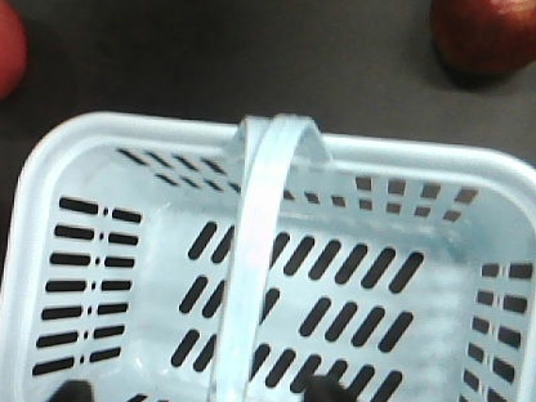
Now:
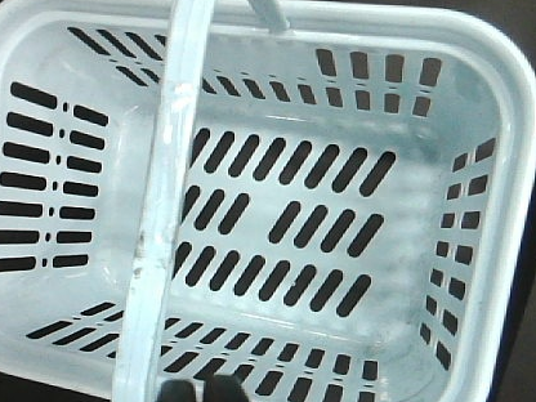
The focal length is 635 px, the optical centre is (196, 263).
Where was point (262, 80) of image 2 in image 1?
[296, 191]
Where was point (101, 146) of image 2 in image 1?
[135, 242]
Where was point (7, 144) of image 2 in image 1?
[53, 254]
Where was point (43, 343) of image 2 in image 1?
out of view
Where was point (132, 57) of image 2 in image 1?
[172, 168]
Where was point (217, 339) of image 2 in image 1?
out of view
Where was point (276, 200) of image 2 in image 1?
[306, 295]
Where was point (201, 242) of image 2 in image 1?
hidden
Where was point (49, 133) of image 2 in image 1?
[90, 238]
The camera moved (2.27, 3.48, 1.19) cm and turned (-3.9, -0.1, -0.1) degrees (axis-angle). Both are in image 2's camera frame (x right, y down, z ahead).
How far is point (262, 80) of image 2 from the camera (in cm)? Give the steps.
Match in image 1: (296, 191)
Lens distortion: small
With the camera's turn undone = (296, 191) rotated by (3.9, 0.1, 0.1) degrees = (298, 147)
Disparity in y = 147 − 80 = 67 px
Pixels from centre = 147 − 263 = -116 px
Depth = (focal length × move down − pixels from centre × move ahead) / disparity = (635 × 3.48 − (-116) × 1.19) / 67 = (2209.8 − (-138.04)) / 67 = 2347.84 / 67 = 35.0 cm
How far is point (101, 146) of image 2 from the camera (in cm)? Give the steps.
Match in image 1: (135, 242)
Lens distortion: small
With the camera's turn undone = (135, 242) rotated by (3.9, 0.1, 0.1) degrees = (136, 198)
Disparity in y = 198 − 146 = 52 px
Pixels from centre = 198 − 263 = -65 px
Depth = (focal length × move down − pixels from centre × move ahead) / disparity = (635 × 3.48 − (-65) × 1.19) / 52 = (2209.8 − (-77.35)) / 52 = 2287.15 / 52 = 44.0 cm
